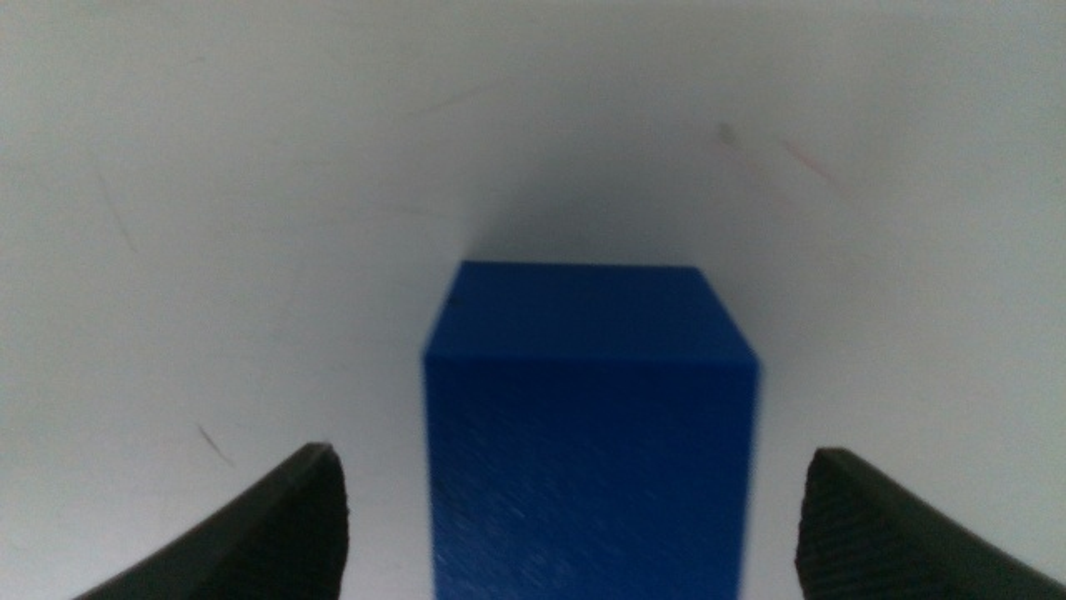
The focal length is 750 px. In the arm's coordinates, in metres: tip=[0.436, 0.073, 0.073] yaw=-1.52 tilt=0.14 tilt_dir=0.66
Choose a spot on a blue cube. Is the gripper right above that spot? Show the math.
Blue cube: pixel (590, 365)
Going straight down, the gripper lands at: (576, 471)
Gap right in the image ~ 0.002 m
Gap up in the image ~ 0.020 m
Image right, in the arm's axes = (cos(yaw), sin(yaw)) = (cos(-1.52), sin(-1.52)) = (0.051, -0.999)
Image up, in the arm's axes = (-sin(yaw), cos(yaw)) = (0.999, 0.051)
Move = gap right * image right + gap up * image up = 0.002 * (0.051, -0.999) + 0.020 * (0.999, 0.051) = (0.020, -0.001) m
Goal = tip + move = (0.436, 0.073) + (0.020, -0.001) = (0.456, 0.072) m
Length of the move = sqrt(0.020**2 + (-0.001)**2) = 0.02002 m
Lined up (within 0.02 m)? 0.02002 >= 0.02, so no
